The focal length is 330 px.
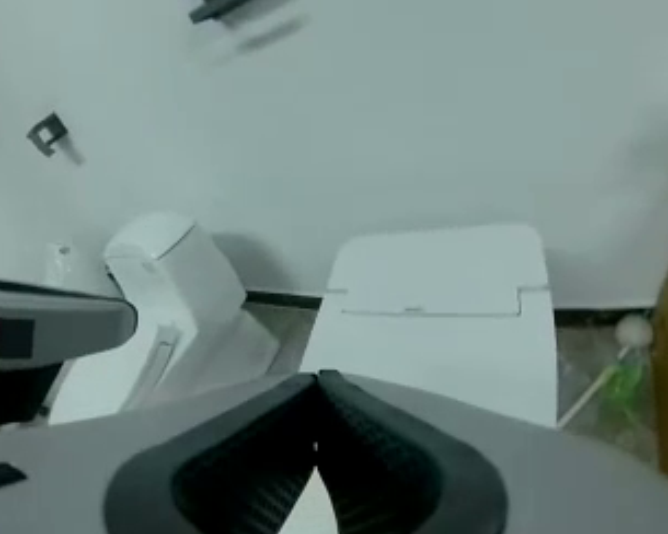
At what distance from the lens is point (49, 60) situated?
2.508 ft

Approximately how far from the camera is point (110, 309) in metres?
0.16

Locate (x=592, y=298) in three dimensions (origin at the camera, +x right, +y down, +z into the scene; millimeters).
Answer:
(690, 106, 777)

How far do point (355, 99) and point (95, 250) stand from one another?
161.6 centimetres

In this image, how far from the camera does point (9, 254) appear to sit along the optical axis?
5.012ft

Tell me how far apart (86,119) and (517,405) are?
1.43 meters

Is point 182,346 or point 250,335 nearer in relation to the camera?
point 182,346

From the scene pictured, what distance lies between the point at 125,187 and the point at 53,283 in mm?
778

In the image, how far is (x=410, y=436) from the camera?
76 mm

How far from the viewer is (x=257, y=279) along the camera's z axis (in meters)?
1.30

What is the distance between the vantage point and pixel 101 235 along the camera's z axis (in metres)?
1.66

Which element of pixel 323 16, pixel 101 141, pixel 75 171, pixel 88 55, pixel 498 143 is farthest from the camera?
pixel 75 171

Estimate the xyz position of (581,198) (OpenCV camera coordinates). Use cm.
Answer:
(51.0, -12.5, 58.5)

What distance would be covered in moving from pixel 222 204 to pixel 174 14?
0.58 meters

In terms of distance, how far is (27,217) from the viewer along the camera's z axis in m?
1.58

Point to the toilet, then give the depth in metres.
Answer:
(447, 300), 0.539 metres

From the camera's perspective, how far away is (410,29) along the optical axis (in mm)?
460

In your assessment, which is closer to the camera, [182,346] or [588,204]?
[588,204]
